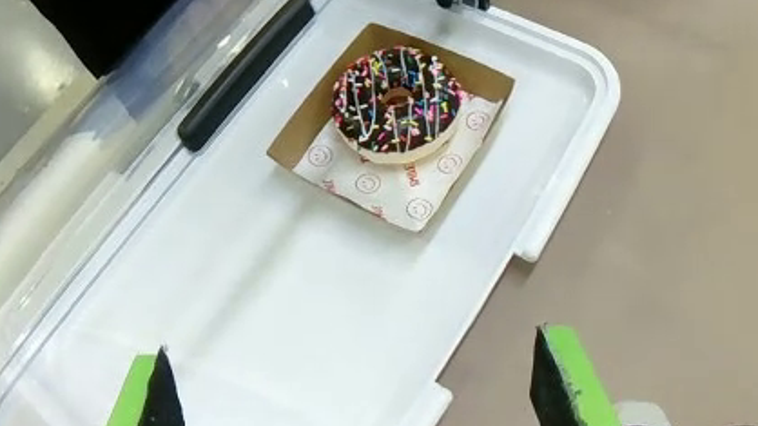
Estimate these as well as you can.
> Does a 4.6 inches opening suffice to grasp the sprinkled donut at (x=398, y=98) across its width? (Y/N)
Y.
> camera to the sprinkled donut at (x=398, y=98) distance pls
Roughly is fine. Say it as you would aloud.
Nineteen inches.
